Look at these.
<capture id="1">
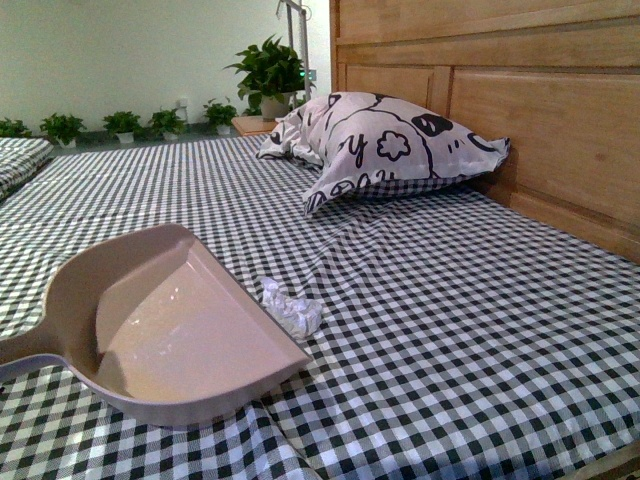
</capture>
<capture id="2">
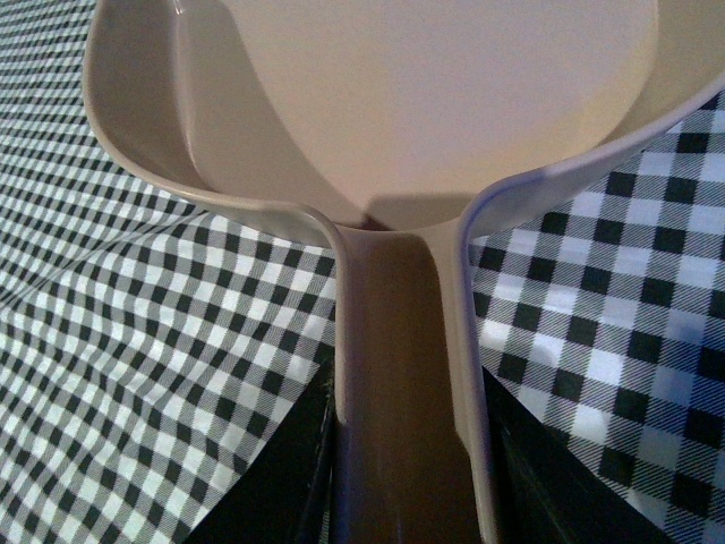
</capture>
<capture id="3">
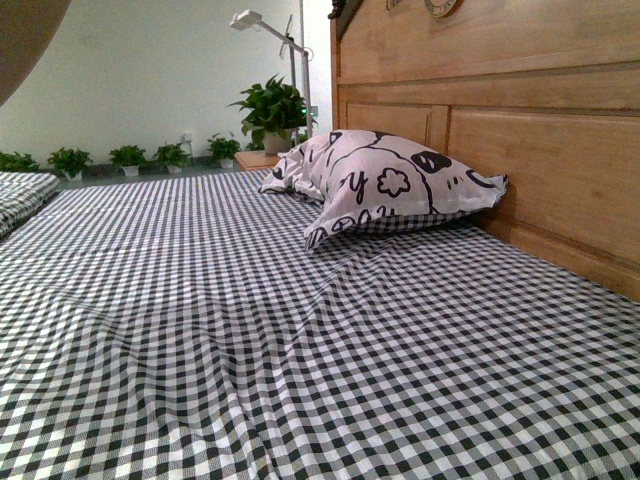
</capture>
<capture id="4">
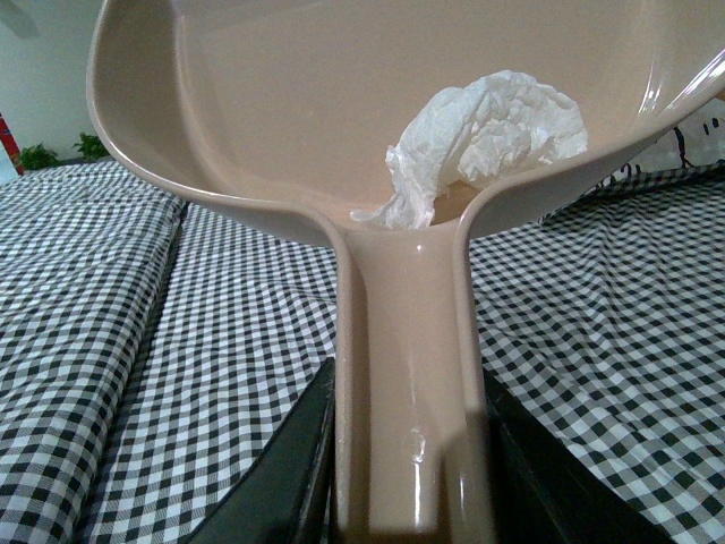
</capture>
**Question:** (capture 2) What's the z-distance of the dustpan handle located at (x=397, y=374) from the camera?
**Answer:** 9.5 cm

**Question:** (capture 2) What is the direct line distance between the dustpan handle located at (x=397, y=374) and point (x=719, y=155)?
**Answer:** 15.8 cm

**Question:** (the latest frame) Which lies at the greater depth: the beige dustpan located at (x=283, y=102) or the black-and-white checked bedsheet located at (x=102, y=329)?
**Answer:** the black-and-white checked bedsheet

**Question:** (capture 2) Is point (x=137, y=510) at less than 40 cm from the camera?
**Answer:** yes

